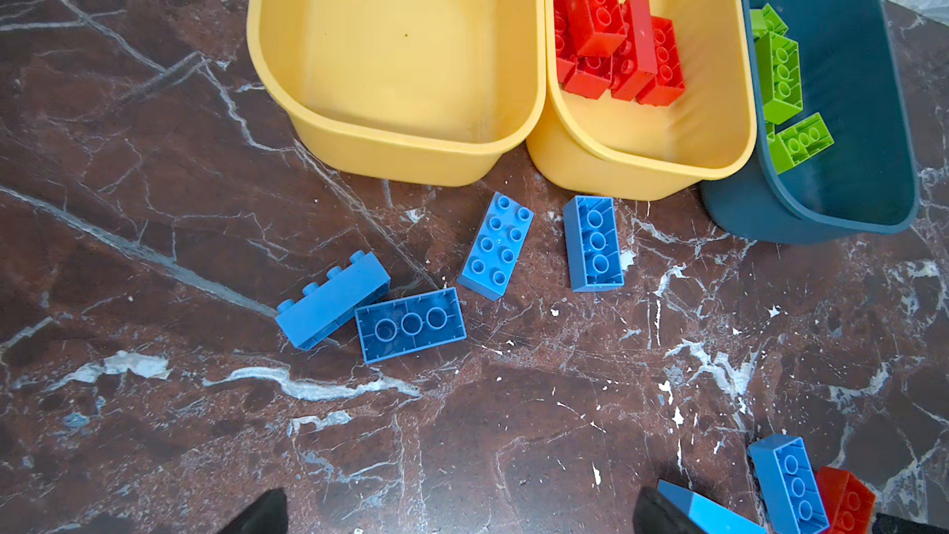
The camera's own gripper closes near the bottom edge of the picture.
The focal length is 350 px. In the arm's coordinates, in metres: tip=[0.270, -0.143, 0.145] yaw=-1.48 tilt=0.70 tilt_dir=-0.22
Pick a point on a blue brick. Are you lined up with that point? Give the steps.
Blue brick: at (404, 326)
Going straight down, the gripper lands at: (403, 439)
Offset right in the image ≈ -0.003 m
Offset up in the image ≈ 0.066 m
Image right, in the arm's axes = (cos(yaw), sin(yaw)) = (cos(-1.48), sin(-1.48)) = (0.091, -0.996)
Image up, in the arm's axes = (-sin(yaw), cos(yaw)) = (0.996, 0.091)
Move = offset right * image right + offset up * image up = -0.003 * (0.091, -0.996) + 0.066 * (0.996, 0.091) = (0.065, 0.009) m
New position = tip + move = (0.270, -0.143) + (0.065, 0.009) = (0.335, -0.134) m
Distance to move = sqrt(0.065^2 + 0.009^2) = 0.066 m
Lined up (within 0.02 m)? 0.066 >= 0.02, so no
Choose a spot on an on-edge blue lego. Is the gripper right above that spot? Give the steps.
On-edge blue lego: at (487, 271)
Going straight down, the gripper lands at: (403, 439)
Offset right in the image ≈ 0.051 m
Offset up in the image ≈ 0.101 m
Image right, in the arm's axes = (cos(yaw), sin(yaw)) = (cos(-1.48), sin(-1.48)) = (0.091, -0.996)
Image up, in the arm's axes = (-sin(yaw), cos(yaw)) = (0.996, 0.091)
Move = offset right * image right + offset up * image up = 0.051 * (0.091, -0.996) + 0.101 * (0.996, 0.091) = (0.105, -0.042) m
New position = tip + move = (0.270, -0.143) + (0.105, -0.042) = (0.375, -0.185) m
Distance to move = sqrt(0.105^2 + (-0.042)^2) = 0.113 m
Lined up (within 0.02 m)? 0.113 >= 0.02, so no
